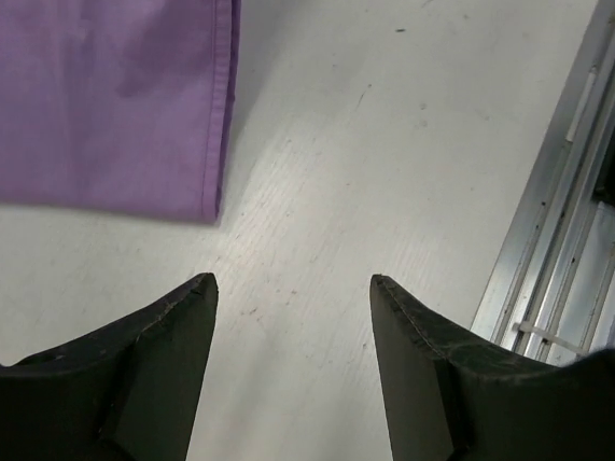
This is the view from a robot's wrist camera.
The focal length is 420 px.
please estimate depth for the point at <584, 86>
In m, please.
About 0.376 m from the camera.
how far away is the point at <179, 22> from the camera in this shot
In m, please.
That's 0.272 m.
Say the depth of the point at <16, 192>. In m, please.
I'd estimate 0.310 m.
The point at <280, 97> closer than 0.87 m to the lens? Write 1 for yes and 0 for no.
1
